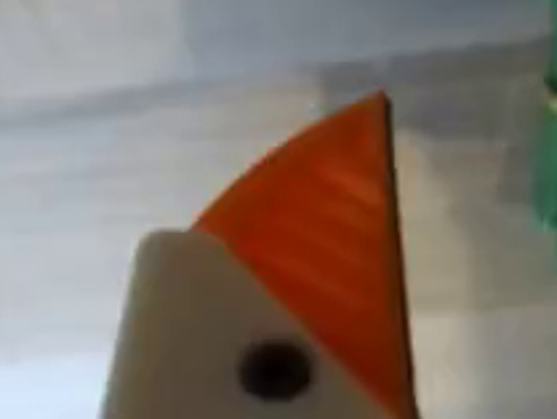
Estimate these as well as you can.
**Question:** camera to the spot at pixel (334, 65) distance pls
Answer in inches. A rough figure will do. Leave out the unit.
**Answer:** 8

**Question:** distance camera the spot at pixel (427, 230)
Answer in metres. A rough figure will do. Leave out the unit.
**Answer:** 0.24

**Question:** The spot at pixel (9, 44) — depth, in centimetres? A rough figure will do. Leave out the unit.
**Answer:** 22

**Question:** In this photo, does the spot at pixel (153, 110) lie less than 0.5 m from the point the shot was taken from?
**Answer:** Yes

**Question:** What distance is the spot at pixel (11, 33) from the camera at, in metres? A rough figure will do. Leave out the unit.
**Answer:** 0.22

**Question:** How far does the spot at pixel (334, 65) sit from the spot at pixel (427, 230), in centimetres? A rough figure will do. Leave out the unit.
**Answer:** 5

